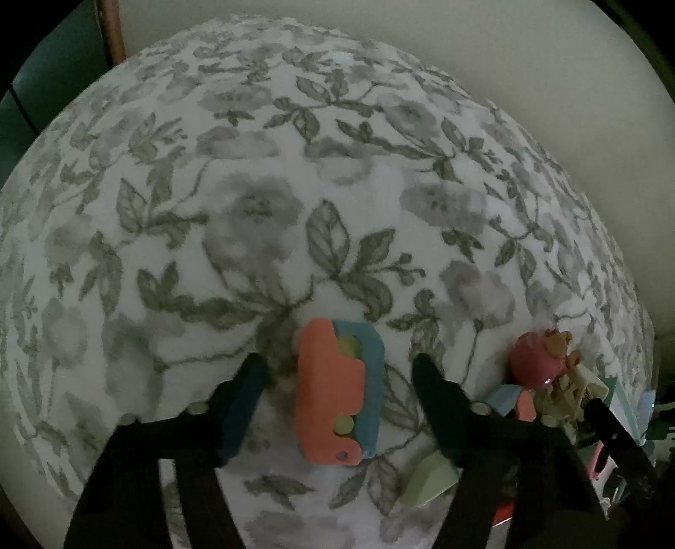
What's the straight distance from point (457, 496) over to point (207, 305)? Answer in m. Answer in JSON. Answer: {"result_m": 0.138}
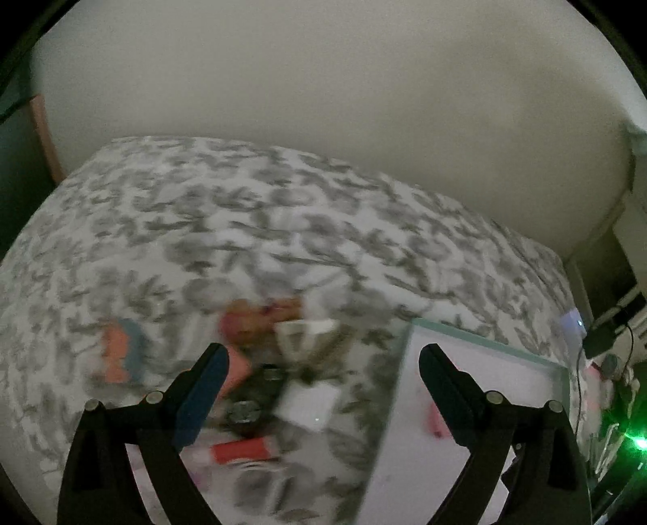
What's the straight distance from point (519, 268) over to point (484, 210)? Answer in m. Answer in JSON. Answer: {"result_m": 0.163}
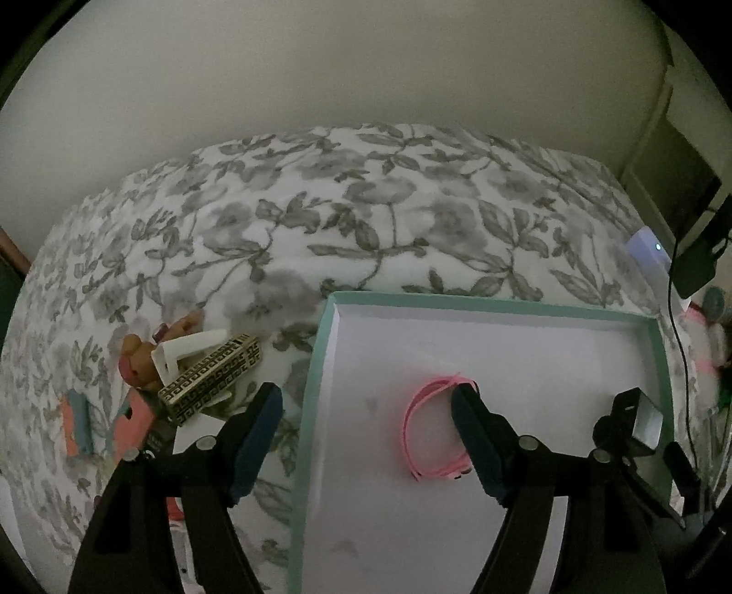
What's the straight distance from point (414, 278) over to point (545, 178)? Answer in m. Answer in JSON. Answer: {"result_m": 0.247}
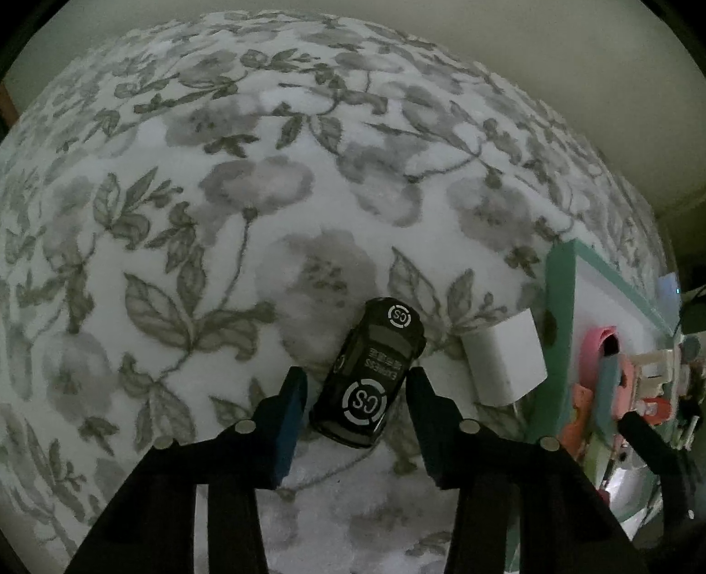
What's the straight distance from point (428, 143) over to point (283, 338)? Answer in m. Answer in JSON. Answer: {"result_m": 0.152}
